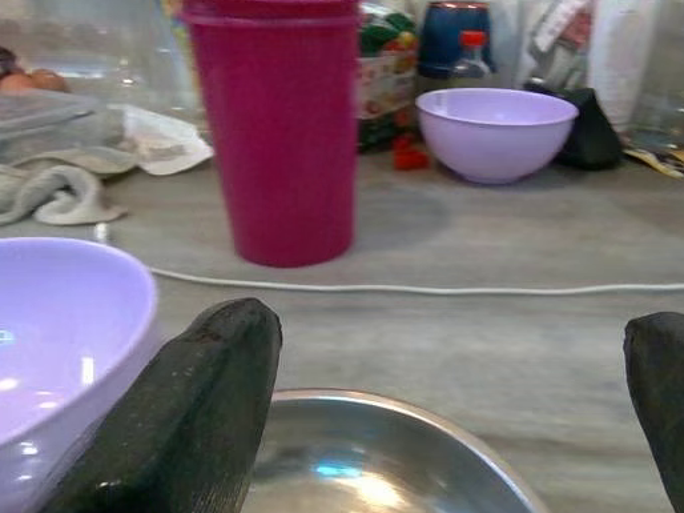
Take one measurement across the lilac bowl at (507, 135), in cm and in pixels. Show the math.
Actual size ≈ 12.2 cm
Edge pixels: (425, 135), (567, 135)
Apparent size = 567 - 425 = 142 px
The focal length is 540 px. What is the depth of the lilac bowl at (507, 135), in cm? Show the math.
Depth = focal length * actual size / apparent size = 540 * 12.2 / 142 = 46.4 cm
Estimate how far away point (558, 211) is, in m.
0.44
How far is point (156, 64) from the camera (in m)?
0.63
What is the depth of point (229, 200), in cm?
34.5
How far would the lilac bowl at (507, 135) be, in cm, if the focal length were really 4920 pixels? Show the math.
Depth = focal length * actual size / apparent size = 4920 * 12.2 / 142 = 422.7 cm
